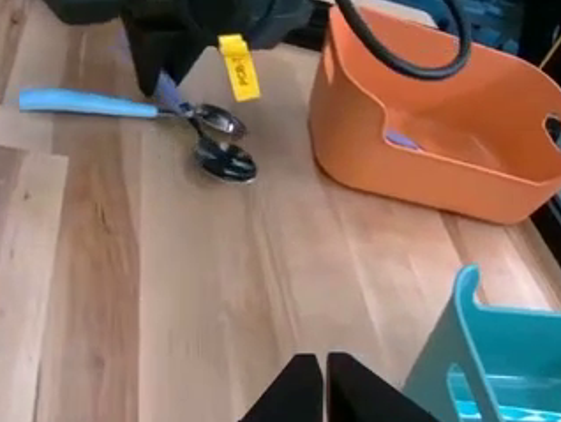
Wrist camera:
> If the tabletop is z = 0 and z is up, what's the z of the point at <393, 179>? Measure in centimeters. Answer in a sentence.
It's 2.2 cm up.
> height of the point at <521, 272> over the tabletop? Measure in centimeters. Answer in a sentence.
It's 0.0 cm up.
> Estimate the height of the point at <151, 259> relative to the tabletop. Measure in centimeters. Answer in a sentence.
Its height is 0.0 cm.
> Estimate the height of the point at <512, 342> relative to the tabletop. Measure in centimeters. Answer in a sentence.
It's 3.2 cm up.
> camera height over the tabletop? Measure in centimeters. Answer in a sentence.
It's 23.5 cm up.
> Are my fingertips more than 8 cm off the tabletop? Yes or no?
Yes
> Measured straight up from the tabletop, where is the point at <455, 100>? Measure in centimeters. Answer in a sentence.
Its height is 3.3 cm.
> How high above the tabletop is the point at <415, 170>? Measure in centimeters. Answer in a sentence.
Its height is 3.5 cm.
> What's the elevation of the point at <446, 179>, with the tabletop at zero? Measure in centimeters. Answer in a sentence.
It's 3.4 cm up.
